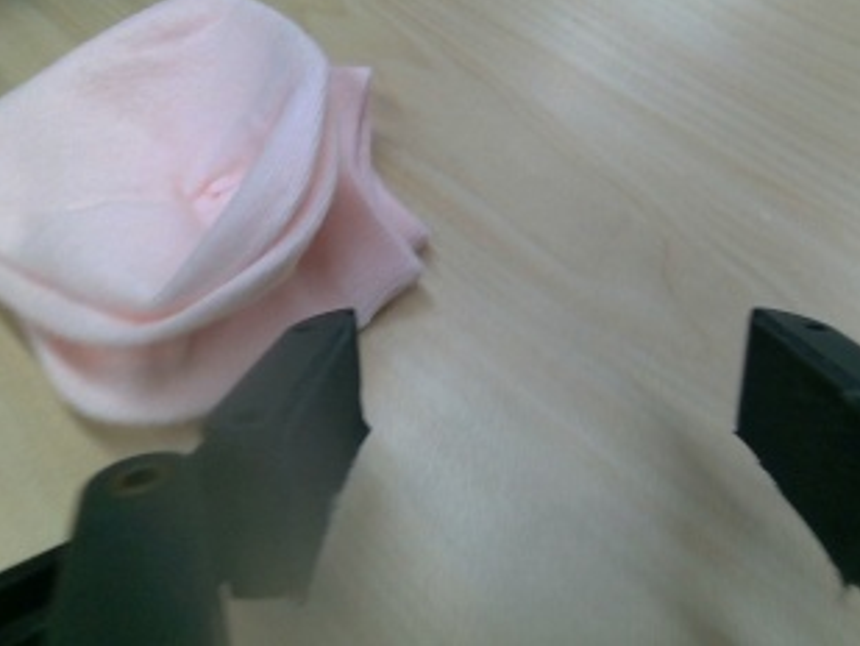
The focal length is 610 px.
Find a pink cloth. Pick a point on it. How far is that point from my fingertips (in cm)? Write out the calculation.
Where the fingertips would meet: pixel (545, 346), depth ≈ 11.2 cm
Pink cloth: pixel (157, 199), depth ≈ 11.7 cm
Forward = object depth - fingertip depth = 11.7 - 11.2 = 0.5 cm
Right of the fingertips ≈ -7.5 cm
Down from the fingertips ≈ -2.8 cm
Distance = √(forward² + right² + down²) = √(0.5² + (-7.5)² + (-2.8)²) = 8.0 cm
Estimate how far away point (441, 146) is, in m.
0.16
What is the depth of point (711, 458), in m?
0.12
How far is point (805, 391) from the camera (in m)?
0.08
